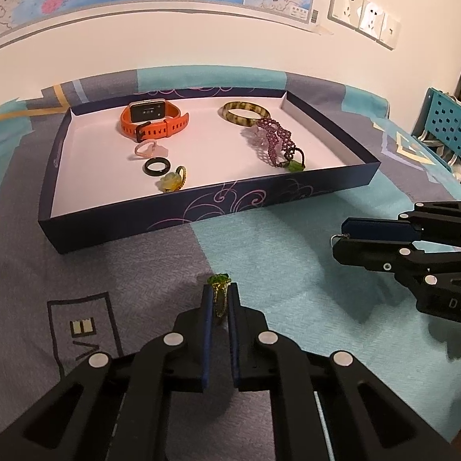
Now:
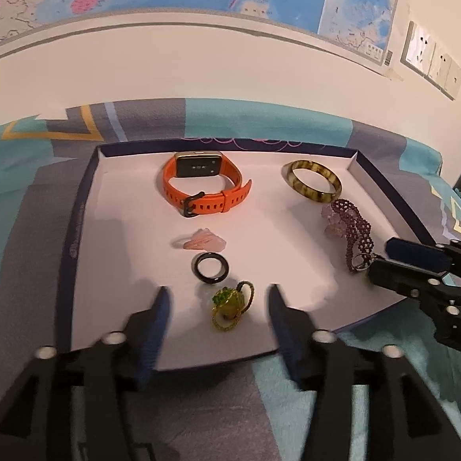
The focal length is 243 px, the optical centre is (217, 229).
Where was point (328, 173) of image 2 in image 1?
[259, 109]
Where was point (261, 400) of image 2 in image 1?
[201, 249]
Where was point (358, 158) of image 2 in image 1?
[288, 97]
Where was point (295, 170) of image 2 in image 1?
[230, 110]
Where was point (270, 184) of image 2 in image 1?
[207, 119]
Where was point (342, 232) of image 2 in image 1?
[266, 139]
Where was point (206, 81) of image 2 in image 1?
[152, 54]
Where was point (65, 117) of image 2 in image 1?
[41, 96]
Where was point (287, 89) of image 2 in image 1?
[222, 52]
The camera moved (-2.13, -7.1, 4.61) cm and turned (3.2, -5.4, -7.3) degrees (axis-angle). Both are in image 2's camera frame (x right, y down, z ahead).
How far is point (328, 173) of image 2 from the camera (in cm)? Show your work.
In image 1: (259, 109)
Lens distortion: too large to triangulate
Depth ≈ 24.8 cm
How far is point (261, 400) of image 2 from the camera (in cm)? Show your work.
In image 1: (201, 249)
Lens distortion: too large to triangulate
Depth ≈ 10.5 cm
